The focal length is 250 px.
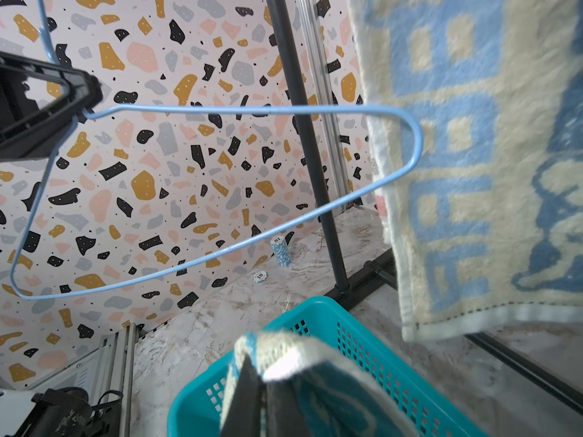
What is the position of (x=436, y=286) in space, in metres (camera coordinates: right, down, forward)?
(0.093, 0.041, 0.172)

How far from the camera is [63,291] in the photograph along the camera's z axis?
0.52 metres

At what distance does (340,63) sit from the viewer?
2.109ft

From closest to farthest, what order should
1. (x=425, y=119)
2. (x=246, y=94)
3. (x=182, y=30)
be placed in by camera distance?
(x=425, y=119), (x=182, y=30), (x=246, y=94)

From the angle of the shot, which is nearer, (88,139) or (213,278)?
(88,139)

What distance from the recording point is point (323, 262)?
0.63m

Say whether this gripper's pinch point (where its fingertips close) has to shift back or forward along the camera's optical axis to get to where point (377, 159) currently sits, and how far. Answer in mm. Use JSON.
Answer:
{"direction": "forward", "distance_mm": 54}

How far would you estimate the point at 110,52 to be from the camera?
0.47 meters

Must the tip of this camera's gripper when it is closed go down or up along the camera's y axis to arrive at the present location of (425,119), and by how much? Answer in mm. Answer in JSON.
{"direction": "up", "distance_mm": 100}

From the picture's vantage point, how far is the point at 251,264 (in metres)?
0.76

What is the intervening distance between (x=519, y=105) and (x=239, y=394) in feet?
0.55

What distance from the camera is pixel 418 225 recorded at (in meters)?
0.16

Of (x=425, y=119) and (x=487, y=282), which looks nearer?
(x=425, y=119)

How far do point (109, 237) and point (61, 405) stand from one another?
342mm

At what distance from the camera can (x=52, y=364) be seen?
54.5cm

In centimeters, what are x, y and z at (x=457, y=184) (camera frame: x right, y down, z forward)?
(9.4, -1.9, 15.3)

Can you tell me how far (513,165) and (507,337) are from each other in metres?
0.36

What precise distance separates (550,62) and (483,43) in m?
0.03

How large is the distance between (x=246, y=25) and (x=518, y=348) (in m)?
0.77

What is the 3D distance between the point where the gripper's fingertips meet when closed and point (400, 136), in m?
0.13

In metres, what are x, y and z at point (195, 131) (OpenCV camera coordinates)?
(-0.243, -0.204, 0.589)

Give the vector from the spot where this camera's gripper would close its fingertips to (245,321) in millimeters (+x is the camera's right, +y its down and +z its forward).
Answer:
(-95, 161, 437)

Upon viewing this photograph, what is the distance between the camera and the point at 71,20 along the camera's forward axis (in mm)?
431

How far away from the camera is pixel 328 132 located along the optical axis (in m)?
0.75

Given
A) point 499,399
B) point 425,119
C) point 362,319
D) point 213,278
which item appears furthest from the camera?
point 213,278

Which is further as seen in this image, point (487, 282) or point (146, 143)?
point (146, 143)

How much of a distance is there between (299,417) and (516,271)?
0.563 feet
